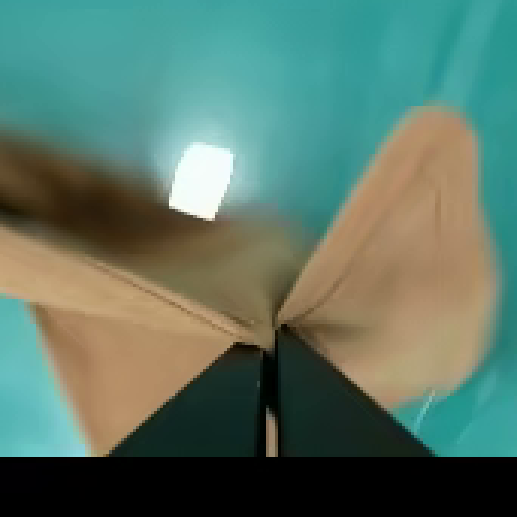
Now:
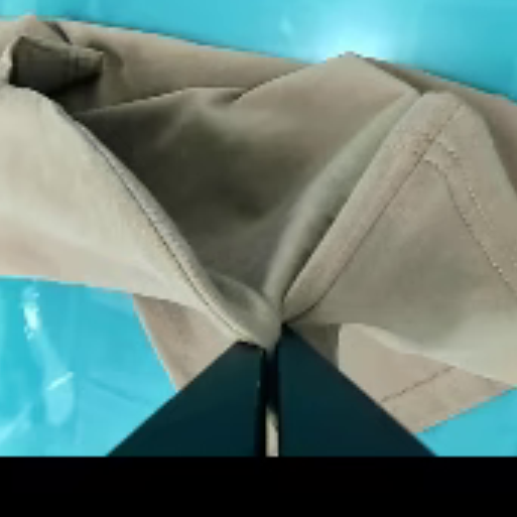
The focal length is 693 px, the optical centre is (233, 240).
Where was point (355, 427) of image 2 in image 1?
on the gripper
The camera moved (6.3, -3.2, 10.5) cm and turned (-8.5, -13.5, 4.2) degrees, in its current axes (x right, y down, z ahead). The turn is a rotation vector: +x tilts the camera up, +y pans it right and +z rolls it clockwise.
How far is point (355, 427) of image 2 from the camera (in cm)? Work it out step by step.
Same point in image 1: it moves with the camera, so can't triangulate
Depth by eye ≈ 11.1 cm
